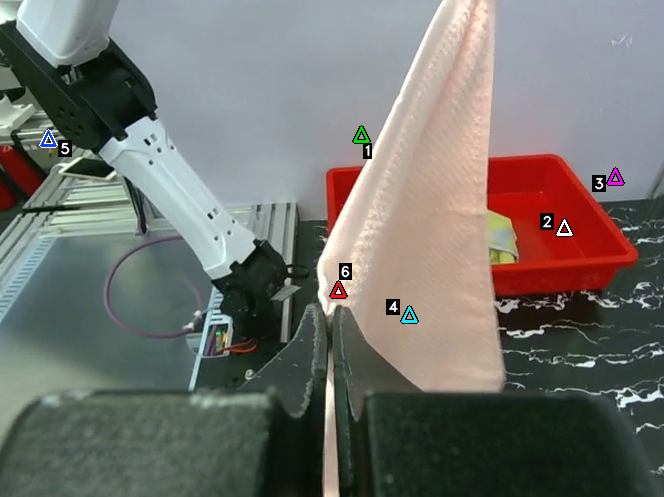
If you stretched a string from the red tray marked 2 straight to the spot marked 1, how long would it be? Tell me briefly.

The distance is about 39.2 centimetres.

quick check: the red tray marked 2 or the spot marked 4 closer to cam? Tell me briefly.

The spot marked 4 is nearer the lens.

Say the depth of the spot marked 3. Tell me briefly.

83.7 centimetres or so.

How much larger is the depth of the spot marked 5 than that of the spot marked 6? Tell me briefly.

My estimate is 102.7 centimetres.

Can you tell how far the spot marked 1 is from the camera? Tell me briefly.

Its depth is about 77.6 centimetres.

